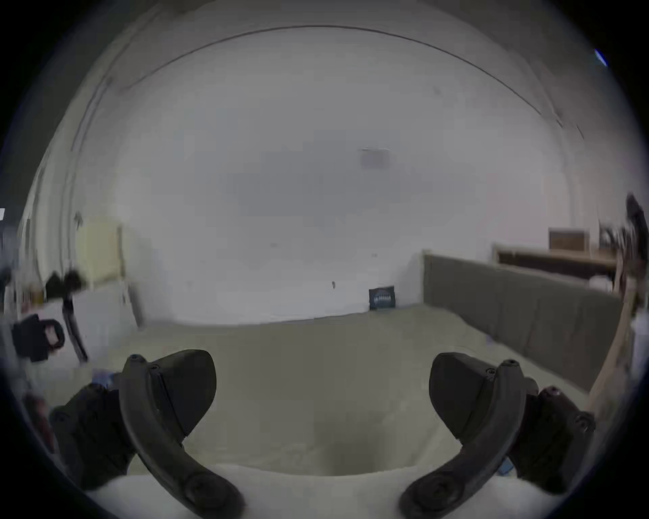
**What's the z-distance of pixel x=284, y=271 from the camera? Measure in centimetres.**
Roughly 114.3cm.

**How far is pixel x=291, y=211 to pixel x=184, y=243? Measure in centimetres.**
Roughly 77.1cm.

**Please determine how far apart pixel x=277, y=110 and pixel x=433, y=186 are. Measure in centimetres.**
Roughly 122.3cm.

**Pixel x=284, y=271 is how far from pixel x=486, y=236? Measure in centimetres.**
Roughly 164.0cm.

**How far back from the lens is pixel x=191, y=306? Measure in centimetres.**
Roughly 111.3cm.

**Find the distance between pixel x=433, y=186 and the camera. Measure in centimetres.**
Roughly 116.8cm.

**Which one is closer up, pixel x=486, y=236 or pixel x=184, y=243?**
Pixel x=184, y=243.

